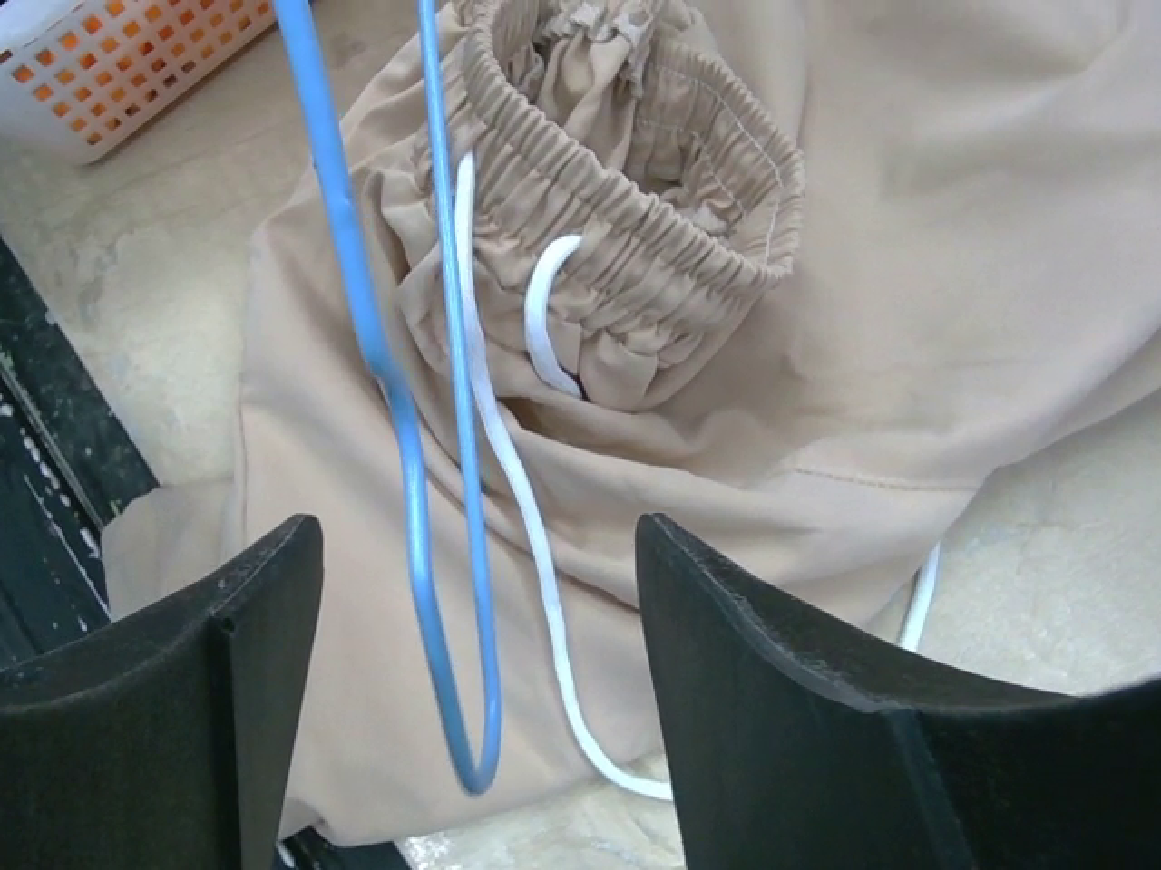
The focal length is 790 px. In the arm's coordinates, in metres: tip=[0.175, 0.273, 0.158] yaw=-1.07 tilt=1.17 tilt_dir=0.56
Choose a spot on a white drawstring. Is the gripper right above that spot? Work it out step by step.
White drawstring: pixel (644, 787)
Where the gripper would land: (525, 586)
Gap right in the image ~ 0.037 m
Gap up in the image ~ -0.066 m
Image right, in the arm's axes = (cos(yaw), sin(yaw)) = (cos(-1.07), sin(-1.07)) = (0.480, -0.877)
Image up, in the arm's axes = (-sin(yaw), cos(yaw)) = (0.877, 0.480)
Move = gap right * image right + gap up * image up = 0.037 * (0.480, -0.877) + (-0.066) * (0.877, 0.480) = (-0.040, -0.064) m
Target = tip + move = (0.175, 0.273) + (-0.040, -0.064) = (0.135, 0.209) m
Distance to move = sqrt((-0.040)**2 + (-0.064)**2) = 0.075 m
Lined up (within 0.02 m)? 0.075 >= 0.02, so no
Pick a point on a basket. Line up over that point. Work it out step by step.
Basket: pixel (68, 67)
Where the gripper would land: (525, 586)
Gap right in the image ~ -0.169 m
Gap up in the image ~ 0.193 m
Image right, in the arm's axes = (cos(yaw), sin(yaw)) = (cos(-1.07), sin(-1.07)) = (0.480, -0.877)
Image up, in the arm's axes = (-sin(yaw), cos(yaw)) = (0.877, 0.480)
Move = gap right * image right + gap up * image up = -0.169 * (0.480, -0.877) + 0.193 * (0.877, 0.480) = (0.088, 0.241) m
Target = tip + move = (0.175, 0.273) + (0.088, 0.241) = (0.263, 0.514) m
Distance to move = sqrt(0.088**2 + 0.241**2) = 0.257 m
Lined up before the move (within 0.02 m)? 0.257 >= 0.02, so no
